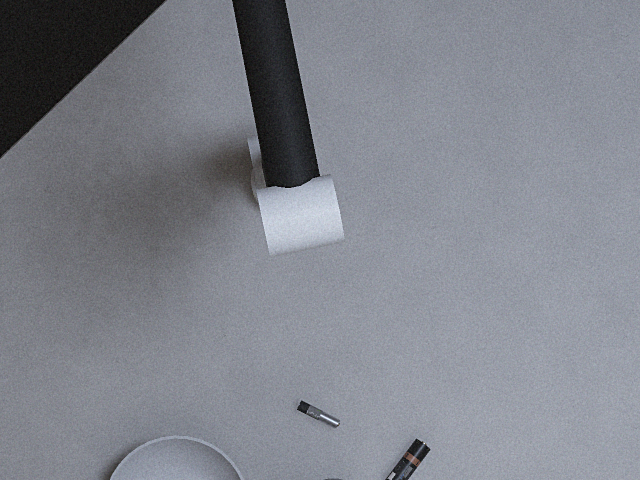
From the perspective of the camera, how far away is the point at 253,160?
1.60 m

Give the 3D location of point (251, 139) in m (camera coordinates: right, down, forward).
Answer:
(-0.065, -0.095, 1.613)

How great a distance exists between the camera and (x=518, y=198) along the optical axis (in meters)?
1.76

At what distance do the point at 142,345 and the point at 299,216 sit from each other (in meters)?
0.52

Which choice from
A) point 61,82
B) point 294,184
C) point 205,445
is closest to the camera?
point 294,184

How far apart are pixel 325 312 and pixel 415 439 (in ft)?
0.52

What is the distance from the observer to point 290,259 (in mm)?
1754

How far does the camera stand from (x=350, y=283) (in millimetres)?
1750

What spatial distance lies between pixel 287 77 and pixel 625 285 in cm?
58.5

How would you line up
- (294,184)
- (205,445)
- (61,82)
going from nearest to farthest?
(294,184) → (205,445) → (61,82)

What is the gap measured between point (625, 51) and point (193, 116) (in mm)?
456

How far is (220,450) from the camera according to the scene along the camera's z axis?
1684 millimetres

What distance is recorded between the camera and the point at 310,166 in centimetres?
128.3

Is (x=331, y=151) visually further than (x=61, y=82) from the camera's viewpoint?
No

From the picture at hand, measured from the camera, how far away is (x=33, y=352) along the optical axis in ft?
5.71

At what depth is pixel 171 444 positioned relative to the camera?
1.70m

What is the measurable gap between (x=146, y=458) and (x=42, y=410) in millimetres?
121

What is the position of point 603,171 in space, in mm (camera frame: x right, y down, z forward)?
(293, -71, 1766)

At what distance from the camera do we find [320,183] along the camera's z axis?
4.170 ft

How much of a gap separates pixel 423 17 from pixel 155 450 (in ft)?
1.73

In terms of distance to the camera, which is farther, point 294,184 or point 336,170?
point 336,170

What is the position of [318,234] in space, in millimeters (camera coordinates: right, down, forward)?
(-1, -4, 1268)

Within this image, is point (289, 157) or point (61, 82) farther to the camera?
point (61, 82)
